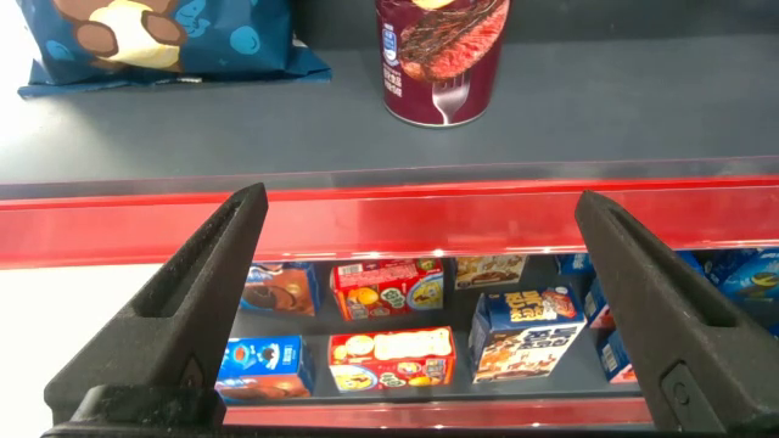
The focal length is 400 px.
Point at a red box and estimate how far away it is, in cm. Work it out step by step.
Position in the image: (404, 358)
Endpoints: (329, 364), (455, 354)
Apparent size = √((455 − 329)² + (364 − 354)²) = 126 px
True size ≈ 14.4 cm
Depth = focal length × true size ÷ apparent size = 400 × 14.4 ÷ 126 = 45.7 cm
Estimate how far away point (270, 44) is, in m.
0.24
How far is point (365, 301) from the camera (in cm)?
53.4
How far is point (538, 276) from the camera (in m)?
0.56
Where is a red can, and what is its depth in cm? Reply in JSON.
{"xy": [442, 34], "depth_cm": 18.5}
